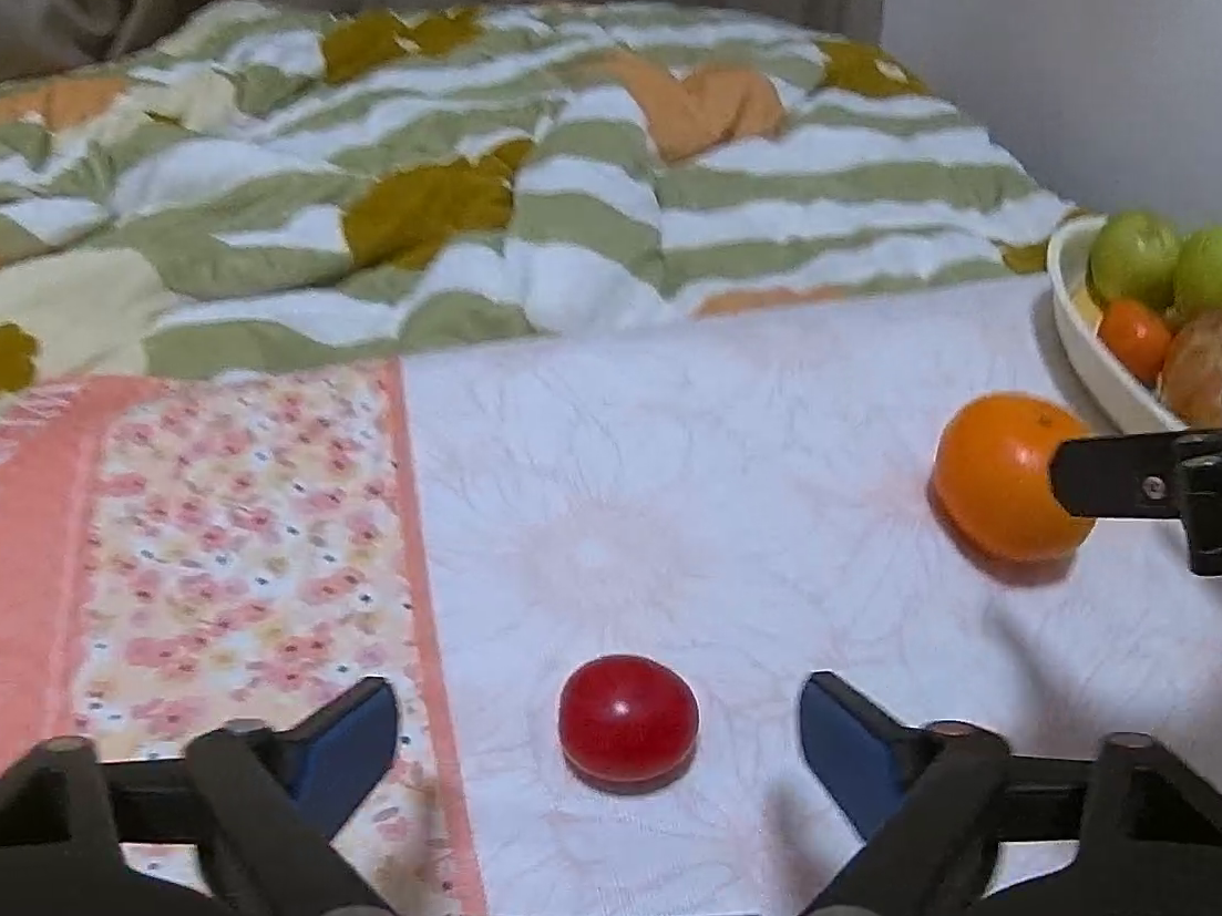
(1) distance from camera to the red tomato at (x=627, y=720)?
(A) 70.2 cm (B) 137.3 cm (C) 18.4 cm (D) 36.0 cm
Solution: C
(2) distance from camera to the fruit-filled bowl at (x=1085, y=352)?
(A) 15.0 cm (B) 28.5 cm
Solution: B
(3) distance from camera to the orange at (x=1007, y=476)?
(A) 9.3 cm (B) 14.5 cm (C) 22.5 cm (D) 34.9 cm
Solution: C
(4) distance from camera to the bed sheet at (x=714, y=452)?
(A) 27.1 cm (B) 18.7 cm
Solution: A
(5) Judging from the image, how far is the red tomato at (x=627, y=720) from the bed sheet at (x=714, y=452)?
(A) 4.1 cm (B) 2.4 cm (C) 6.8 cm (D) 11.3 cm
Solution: D
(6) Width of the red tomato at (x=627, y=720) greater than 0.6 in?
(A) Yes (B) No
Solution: A
